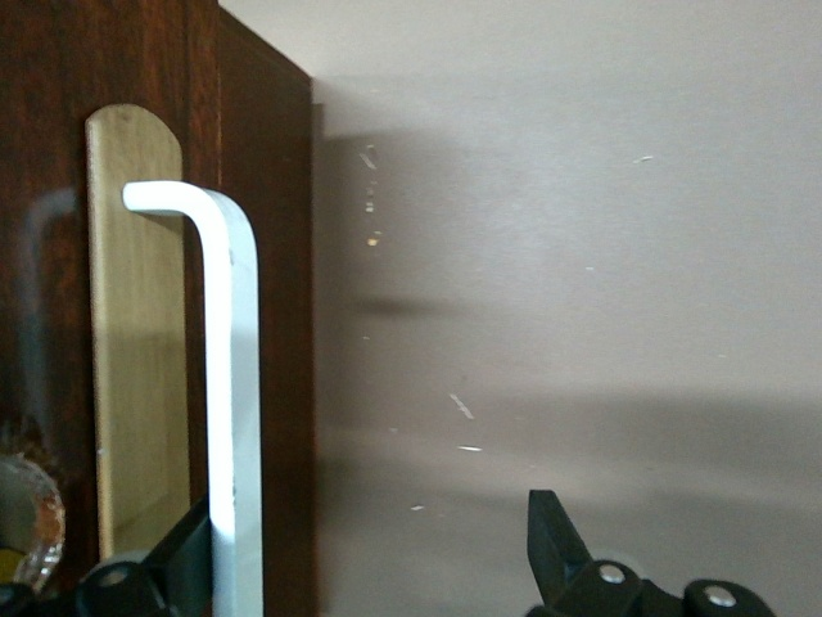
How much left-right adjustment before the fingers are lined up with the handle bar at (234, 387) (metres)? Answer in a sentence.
The side offset from the fingertips to the handle bar at (234, 387) works out to 0.035 meters left.
